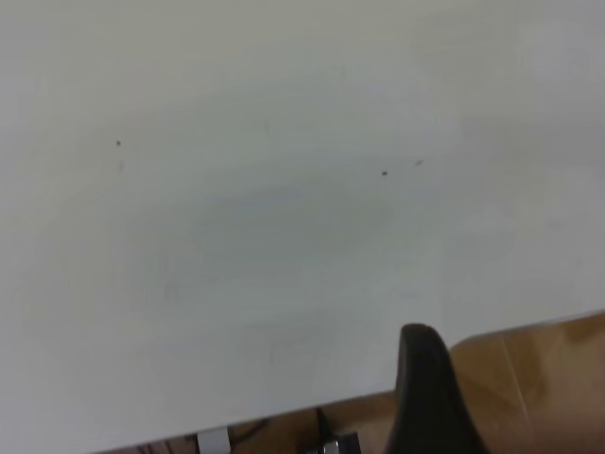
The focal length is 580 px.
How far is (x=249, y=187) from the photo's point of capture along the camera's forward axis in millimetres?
451

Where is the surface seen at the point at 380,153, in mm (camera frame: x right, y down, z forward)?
(57, -64, 459)

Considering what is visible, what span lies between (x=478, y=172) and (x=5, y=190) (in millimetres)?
367

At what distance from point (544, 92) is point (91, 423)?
1.395 ft

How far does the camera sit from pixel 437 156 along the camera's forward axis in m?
0.457

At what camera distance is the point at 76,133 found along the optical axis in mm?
468

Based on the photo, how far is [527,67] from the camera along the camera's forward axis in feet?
1.583

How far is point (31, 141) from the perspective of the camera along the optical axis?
466 millimetres

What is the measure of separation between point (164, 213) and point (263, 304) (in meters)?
0.105

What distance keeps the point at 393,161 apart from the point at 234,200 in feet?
0.421

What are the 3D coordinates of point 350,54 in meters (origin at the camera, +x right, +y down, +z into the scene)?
(0.035, -0.151, 0.489)

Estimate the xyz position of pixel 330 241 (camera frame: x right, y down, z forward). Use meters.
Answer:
(0.016, 0.006, 0.436)

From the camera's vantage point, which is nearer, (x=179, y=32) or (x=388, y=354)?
(x=388, y=354)

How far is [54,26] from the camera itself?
502mm

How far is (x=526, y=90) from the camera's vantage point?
18.72 inches

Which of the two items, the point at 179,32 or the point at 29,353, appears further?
the point at 179,32

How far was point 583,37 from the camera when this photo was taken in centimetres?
49.2

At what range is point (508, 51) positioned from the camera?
488 mm

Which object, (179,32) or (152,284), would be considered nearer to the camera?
(152,284)

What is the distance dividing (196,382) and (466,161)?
26.3 cm

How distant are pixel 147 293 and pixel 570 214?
1.052ft
